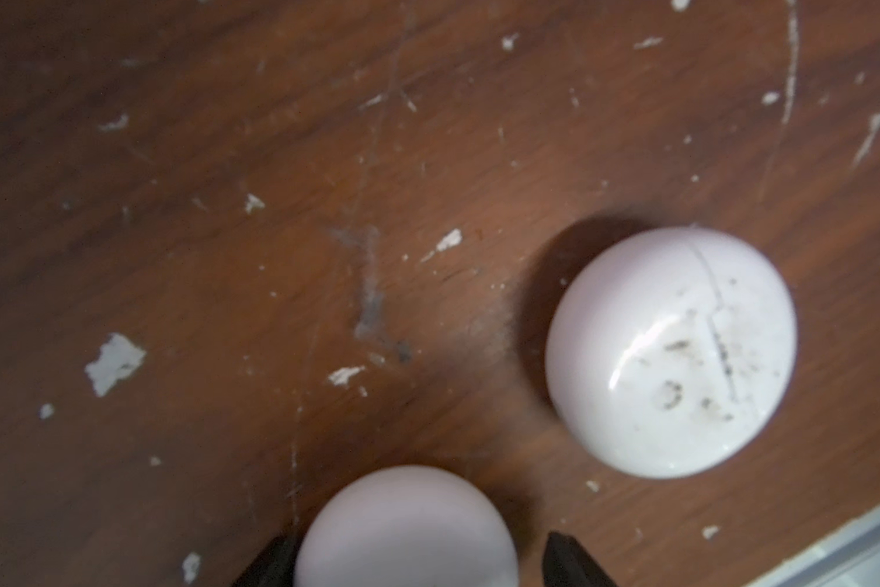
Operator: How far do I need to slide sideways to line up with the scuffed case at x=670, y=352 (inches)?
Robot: Maybe 1.8 inches right.
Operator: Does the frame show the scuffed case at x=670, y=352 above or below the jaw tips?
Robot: In the frame, the scuffed case at x=670, y=352 is above the jaw tips.
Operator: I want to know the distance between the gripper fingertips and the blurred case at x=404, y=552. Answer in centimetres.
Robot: Something like 2.0 centimetres.
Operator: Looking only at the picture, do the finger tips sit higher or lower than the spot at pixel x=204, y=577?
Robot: In the picture, the finger tips appear higher than the spot at pixel x=204, y=577.
